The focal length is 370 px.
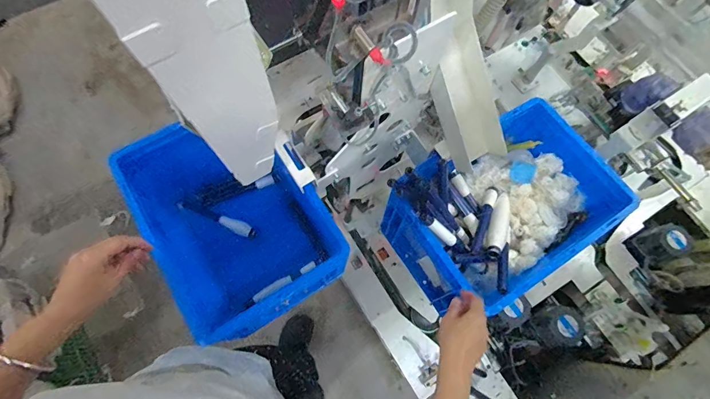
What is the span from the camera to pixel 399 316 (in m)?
1.174

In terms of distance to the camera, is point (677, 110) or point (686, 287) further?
point (686, 287)

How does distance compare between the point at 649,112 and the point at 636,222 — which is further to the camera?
the point at 636,222

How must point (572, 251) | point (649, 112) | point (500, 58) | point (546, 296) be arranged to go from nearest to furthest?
point (572, 251)
point (649, 112)
point (500, 58)
point (546, 296)

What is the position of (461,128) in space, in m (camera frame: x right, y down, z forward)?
(0.209, -0.140, 0.724)

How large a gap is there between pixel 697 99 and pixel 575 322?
642 mm

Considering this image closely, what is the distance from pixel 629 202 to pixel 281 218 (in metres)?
0.743

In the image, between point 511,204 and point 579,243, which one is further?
point 511,204

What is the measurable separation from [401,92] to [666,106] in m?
0.574

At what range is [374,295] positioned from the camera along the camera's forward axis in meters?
1.210

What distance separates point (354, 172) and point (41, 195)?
5.005 ft

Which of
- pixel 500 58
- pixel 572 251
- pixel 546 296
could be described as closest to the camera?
pixel 572 251

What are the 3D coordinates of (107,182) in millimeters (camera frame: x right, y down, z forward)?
(-1094, -75, 1633)

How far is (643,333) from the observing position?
3.833ft

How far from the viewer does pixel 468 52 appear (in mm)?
648

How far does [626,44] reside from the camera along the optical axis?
1.303 m

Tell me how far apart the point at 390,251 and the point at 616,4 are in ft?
2.841

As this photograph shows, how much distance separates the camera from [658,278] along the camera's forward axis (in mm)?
1309

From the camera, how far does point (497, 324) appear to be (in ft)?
3.571

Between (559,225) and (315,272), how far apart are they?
1.811 ft

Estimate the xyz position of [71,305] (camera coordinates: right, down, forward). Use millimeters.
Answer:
(-342, 128, 446)

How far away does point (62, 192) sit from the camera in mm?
1606

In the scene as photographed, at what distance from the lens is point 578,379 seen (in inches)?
42.13
